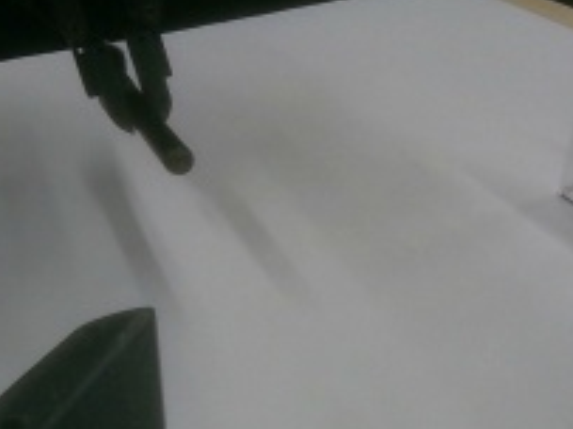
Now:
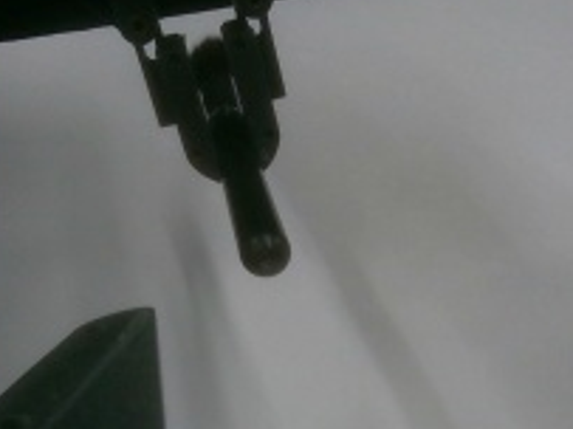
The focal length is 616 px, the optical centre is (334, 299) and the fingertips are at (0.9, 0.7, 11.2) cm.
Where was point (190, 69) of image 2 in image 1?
[109, 57]
